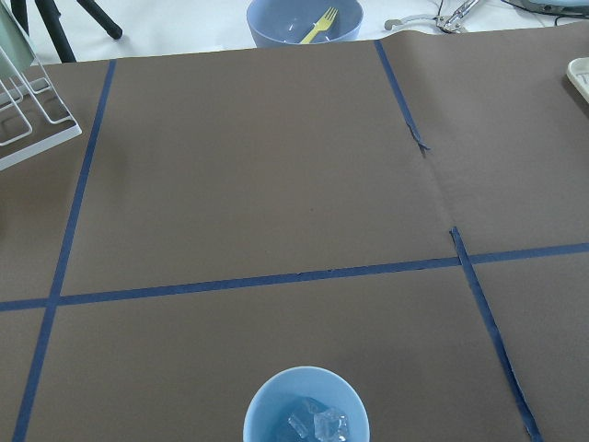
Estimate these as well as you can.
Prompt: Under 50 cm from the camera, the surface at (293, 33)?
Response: No

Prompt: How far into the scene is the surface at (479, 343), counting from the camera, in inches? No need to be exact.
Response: 15 in

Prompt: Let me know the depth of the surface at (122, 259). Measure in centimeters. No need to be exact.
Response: 43 cm

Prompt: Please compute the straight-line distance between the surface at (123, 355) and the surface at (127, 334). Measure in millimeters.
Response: 19 mm

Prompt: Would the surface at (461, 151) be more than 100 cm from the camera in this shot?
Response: No

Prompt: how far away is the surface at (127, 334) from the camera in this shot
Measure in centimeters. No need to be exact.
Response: 39 cm

